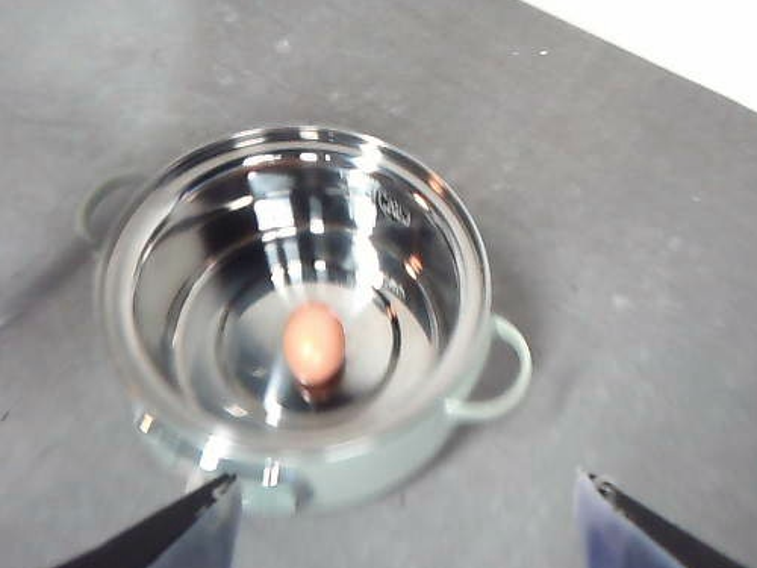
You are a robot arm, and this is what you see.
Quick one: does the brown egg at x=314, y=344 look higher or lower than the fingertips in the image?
higher
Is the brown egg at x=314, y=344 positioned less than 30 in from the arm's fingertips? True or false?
true
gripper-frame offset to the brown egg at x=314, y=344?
2.8 in left / 3.2 in down / 12.2 in forward
